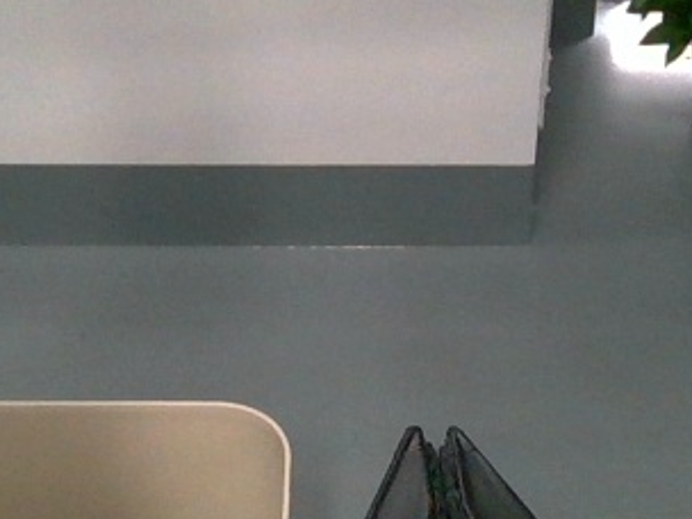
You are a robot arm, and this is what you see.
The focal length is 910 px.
which is nearer, the spot at pixel (492, 504) or the spot at pixel (267, 460)
Use a full sentence.
Between the spot at pixel (492, 504) and the spot at pixel (267, 460), the lens is nearest to the spot at pixel (492, 504).
Range to the spot at pixel (12, 506)? [centimetres] Use a full sentence.
The camera is separated from the spot at pixel (12, 506) by 62.9 centimetres.
Find the distance between the spot at pixel (542, 256) and the camera. [centimetres] Use a full sentence.
The spot at pixel (542, 256) is at a depth of 116.4 centimetres.
is the camera less than 98 centimetres away from the spot at pixel (221, 442)
Yes.
Compute the depth of the spot at pixel (661, 3) in camera coordinates. [centimetres] Use a full sentence.
The spot at pixel (661, 3) sits 139.9 centimetres from the camera.
Estimate the real-world distance between the spot at pixel (215, 449) and the spot at pixel (267, 460). [centimetres] Use a full sentence.
The spot at pixel (267, 460) lies at a distance from the spot at pixel (215, 449) of about 4.0 centimetres.
the depth at the spot at pixel (215, 449)? [centimetres] Use a full sentence.
The camera sees the spot at pixel (215, 449) at a depth of 60.1 centimetres.
